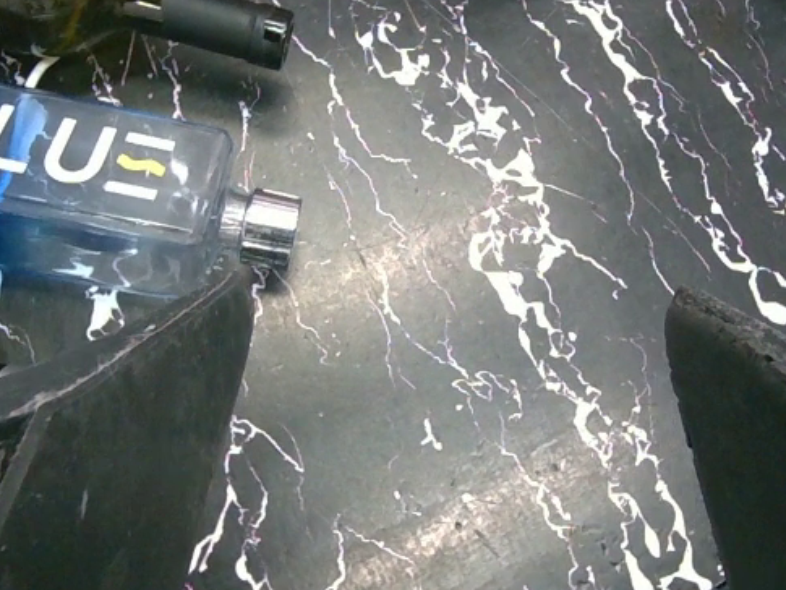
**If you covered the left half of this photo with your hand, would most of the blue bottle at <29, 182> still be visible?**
no

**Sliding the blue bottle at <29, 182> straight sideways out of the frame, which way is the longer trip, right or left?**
right

